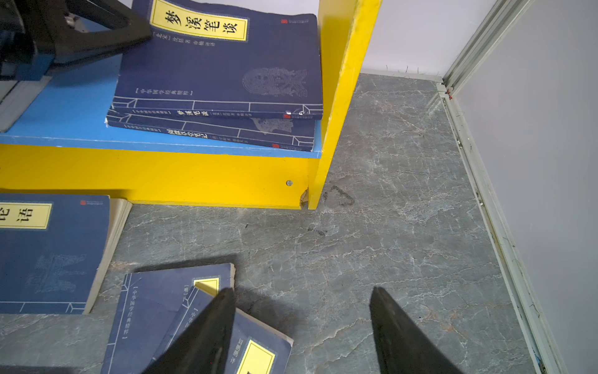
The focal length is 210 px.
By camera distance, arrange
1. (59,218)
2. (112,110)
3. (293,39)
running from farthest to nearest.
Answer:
(59,218), (293,39), (112,110)

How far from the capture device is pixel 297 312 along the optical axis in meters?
0.263

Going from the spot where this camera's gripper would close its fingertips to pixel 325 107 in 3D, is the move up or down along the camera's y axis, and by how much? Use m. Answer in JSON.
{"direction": "up", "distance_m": 0.108}

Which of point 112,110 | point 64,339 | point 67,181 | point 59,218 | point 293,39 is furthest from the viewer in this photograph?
point 67,181

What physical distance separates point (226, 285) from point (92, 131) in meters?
0.196

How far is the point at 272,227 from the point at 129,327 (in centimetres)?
19.3

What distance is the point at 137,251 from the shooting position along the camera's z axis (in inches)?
11.12

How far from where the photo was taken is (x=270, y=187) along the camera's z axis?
12.89 inches

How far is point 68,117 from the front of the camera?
18.4cm

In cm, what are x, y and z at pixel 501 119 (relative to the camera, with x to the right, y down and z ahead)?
(36.0, -10.3, 37.4)

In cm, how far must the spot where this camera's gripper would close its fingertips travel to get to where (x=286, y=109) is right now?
13.1

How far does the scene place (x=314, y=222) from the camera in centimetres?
31.6

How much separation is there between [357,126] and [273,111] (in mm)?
277

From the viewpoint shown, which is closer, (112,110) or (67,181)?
(112,110)

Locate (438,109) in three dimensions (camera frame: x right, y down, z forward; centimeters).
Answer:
(29.3, -14.2, 44.7)

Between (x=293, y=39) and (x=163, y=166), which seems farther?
(x=163, y=166)

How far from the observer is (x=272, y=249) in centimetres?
29.4

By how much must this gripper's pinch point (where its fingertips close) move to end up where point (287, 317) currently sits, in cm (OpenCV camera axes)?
(-1.7, 10.7, 16.5)

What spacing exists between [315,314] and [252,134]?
219mm

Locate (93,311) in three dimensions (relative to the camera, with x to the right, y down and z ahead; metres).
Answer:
(-0.247, 0.145, 0.250)

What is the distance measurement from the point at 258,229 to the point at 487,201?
0.387 metres

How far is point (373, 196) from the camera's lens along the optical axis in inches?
13.48

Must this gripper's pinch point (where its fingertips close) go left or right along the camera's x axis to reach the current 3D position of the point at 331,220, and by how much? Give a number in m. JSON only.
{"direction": "right", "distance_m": 0.047}

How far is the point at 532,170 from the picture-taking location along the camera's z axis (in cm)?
32.4

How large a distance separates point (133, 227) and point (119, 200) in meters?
0.039

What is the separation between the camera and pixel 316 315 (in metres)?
0.263

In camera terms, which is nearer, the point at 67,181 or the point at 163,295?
the point at 163,295
